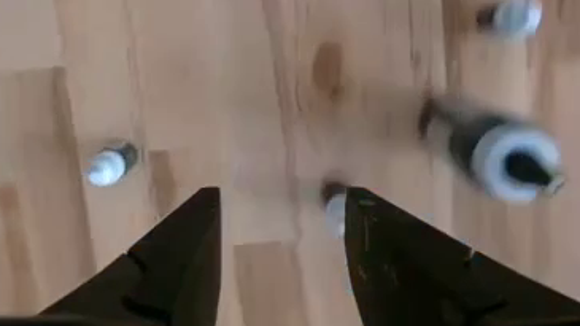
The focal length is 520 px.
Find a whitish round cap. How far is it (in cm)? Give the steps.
Position in the image: (510, 140)
Opposite edges: (517, 126), (517, 202)
Size in pixels = 202 - 126 = 76 px
Actual size ~ 3.0 cm
Depth = focal length * actual size / size in pixels = 520 * 3.0 / 76 = 20.5 cm
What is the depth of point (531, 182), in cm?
19.2
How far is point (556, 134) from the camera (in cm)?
28.7
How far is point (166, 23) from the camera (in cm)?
29.8
